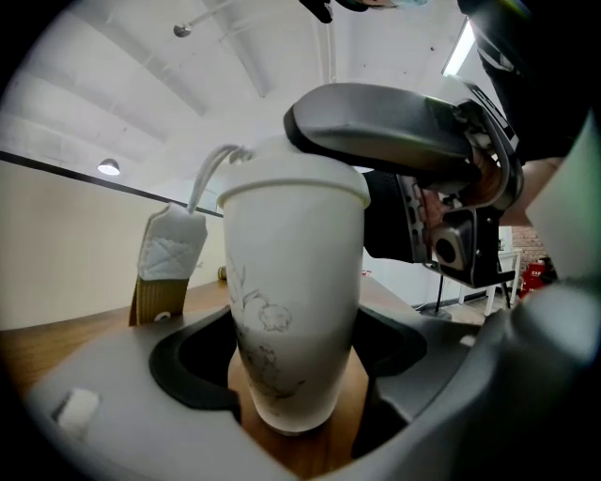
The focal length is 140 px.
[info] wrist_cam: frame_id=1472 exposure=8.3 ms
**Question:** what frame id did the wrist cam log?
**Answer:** the frame id is 1472.

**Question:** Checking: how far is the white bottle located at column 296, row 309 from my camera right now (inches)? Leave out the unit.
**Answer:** 2.3

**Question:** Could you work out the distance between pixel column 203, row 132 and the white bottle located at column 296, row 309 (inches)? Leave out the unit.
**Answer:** 141.7

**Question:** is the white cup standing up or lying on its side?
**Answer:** it's standing upright.

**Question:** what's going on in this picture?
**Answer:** a wide-angle view from a gripper shows a white tumbler with a floral line drawing between the gripper's jaws, over a wooden surface in a white-ceilinged room.

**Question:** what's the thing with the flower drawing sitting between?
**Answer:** the gripper's jaws

